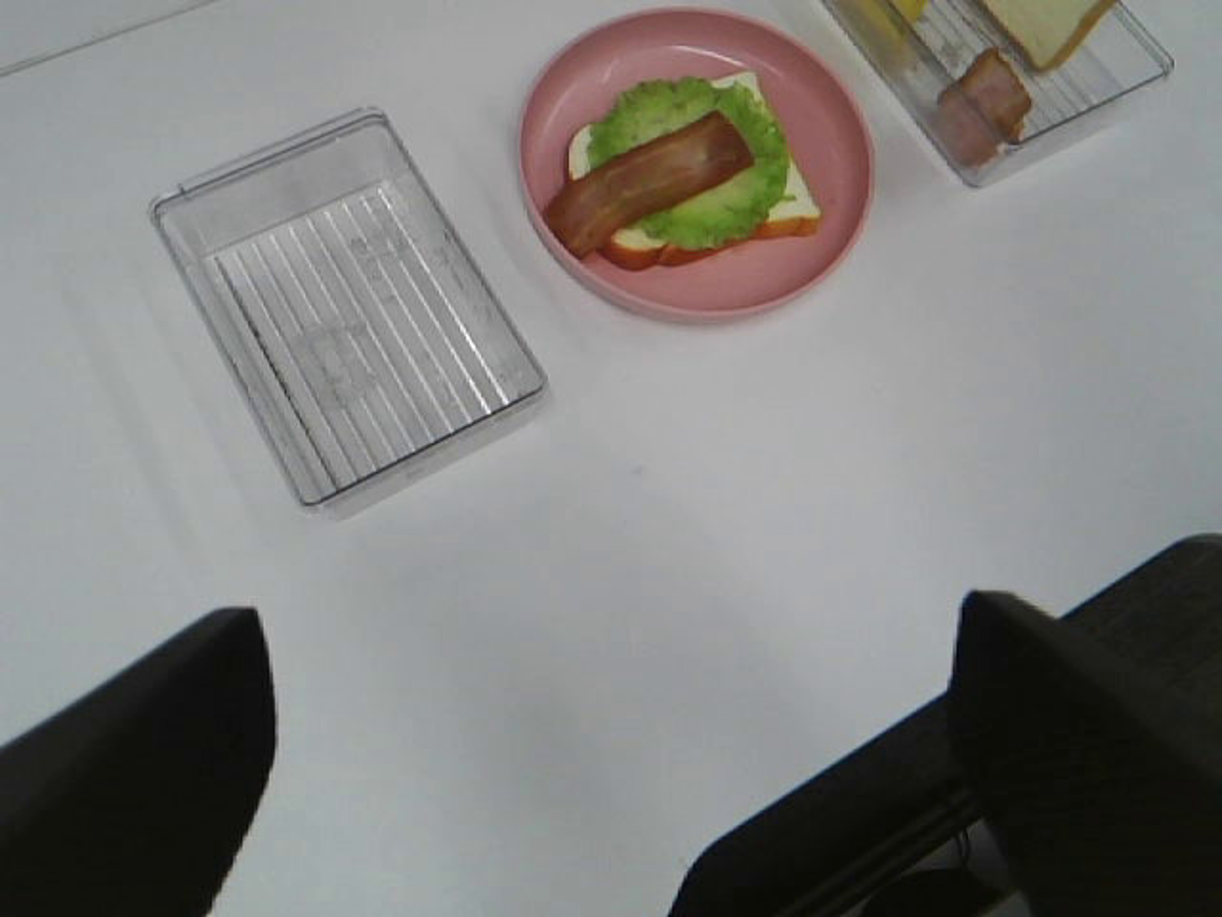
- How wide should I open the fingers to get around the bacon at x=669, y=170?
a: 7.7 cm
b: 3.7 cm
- b
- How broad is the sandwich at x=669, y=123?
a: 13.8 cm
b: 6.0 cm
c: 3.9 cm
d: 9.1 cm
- a
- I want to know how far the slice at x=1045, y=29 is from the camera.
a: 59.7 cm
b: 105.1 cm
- a
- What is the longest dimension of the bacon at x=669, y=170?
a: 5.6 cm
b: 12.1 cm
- b
